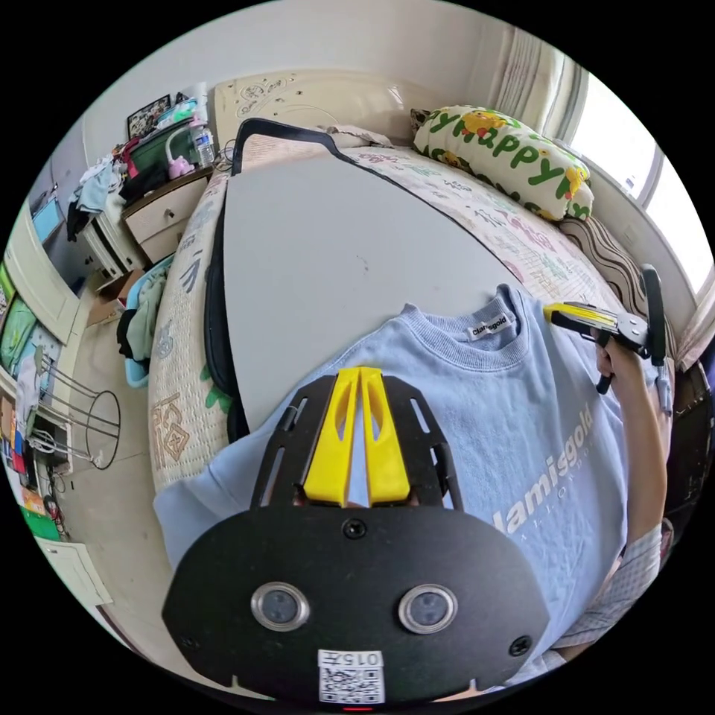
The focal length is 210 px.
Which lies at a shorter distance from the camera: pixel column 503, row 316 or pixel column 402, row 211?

Pixel column 503, row 316.

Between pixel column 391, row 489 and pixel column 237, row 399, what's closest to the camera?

Pixel column 391, row 489.

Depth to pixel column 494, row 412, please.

Around 0.159 m.

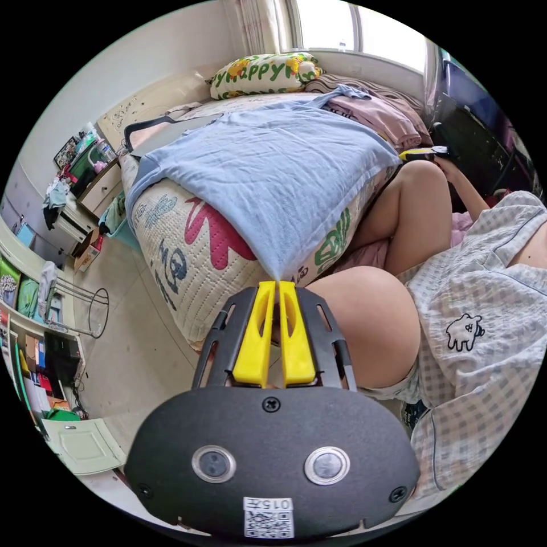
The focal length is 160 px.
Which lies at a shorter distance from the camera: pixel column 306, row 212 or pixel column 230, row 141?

Pixel column 306, row 212.

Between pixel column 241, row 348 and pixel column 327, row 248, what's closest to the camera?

Pixel column 241, row 348.

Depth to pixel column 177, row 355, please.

Around 0.567 m.

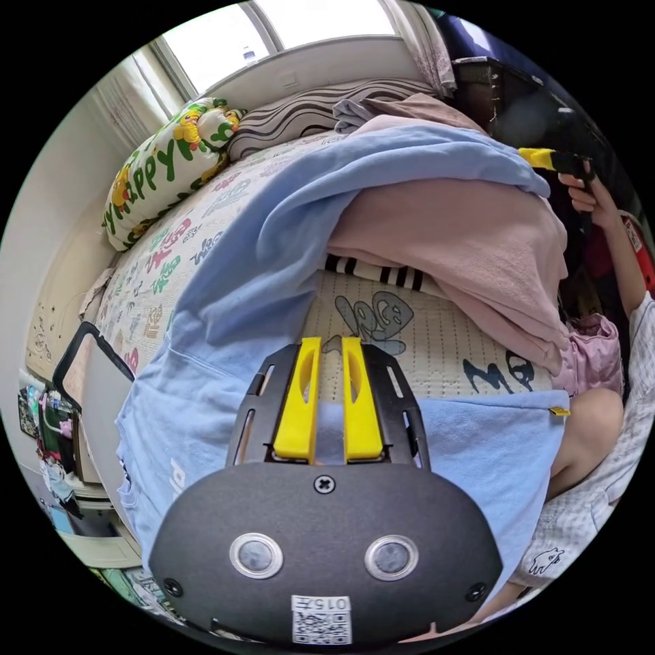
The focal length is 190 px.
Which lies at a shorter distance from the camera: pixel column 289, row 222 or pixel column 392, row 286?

Pixel column 289, row 222.

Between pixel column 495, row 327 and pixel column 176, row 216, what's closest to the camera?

Pixel column 495, row 327.

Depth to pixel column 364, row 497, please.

Around 0.041 m.

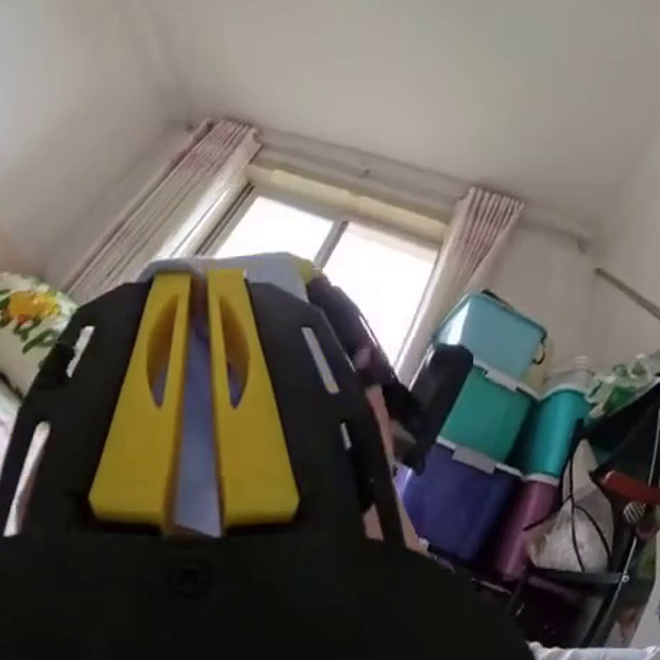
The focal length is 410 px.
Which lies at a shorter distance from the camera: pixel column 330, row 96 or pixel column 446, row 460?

Pixel column 446, row 460.

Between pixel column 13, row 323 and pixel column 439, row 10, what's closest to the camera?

Pixel column 13, row 323.

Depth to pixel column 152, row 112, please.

Around 2.540 m.

